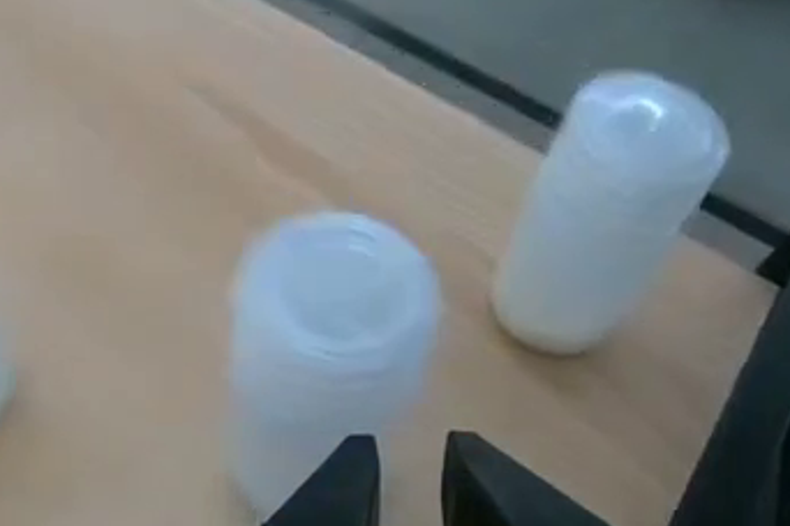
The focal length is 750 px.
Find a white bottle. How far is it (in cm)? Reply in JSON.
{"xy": [641, 146], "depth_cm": 14.4}
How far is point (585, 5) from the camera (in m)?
2.057
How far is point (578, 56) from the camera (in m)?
1.904
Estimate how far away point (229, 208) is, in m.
0.198
